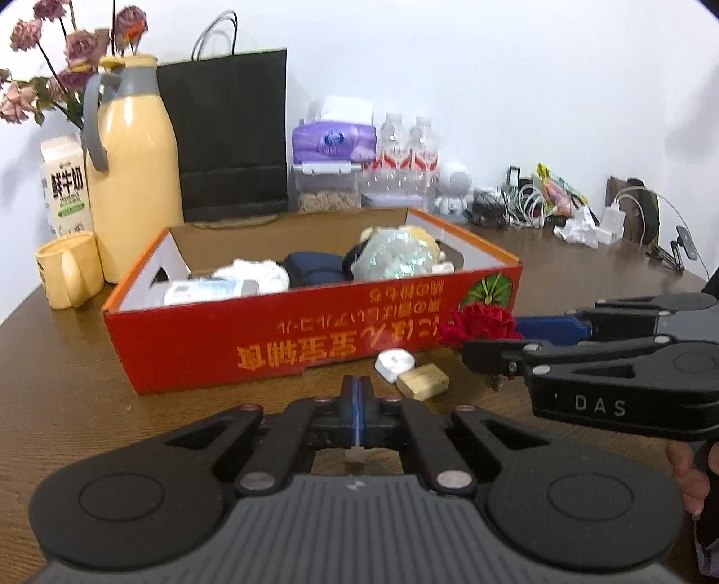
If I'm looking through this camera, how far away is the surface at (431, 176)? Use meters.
About 0.662 m.

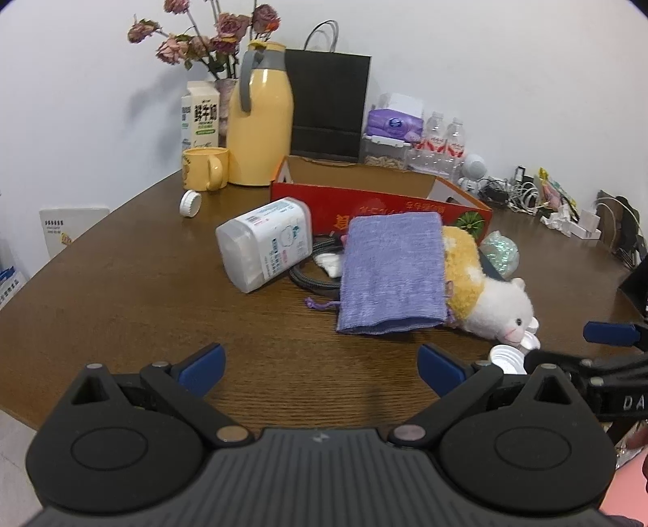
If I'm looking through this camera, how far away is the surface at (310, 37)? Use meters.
About 0.640 m.

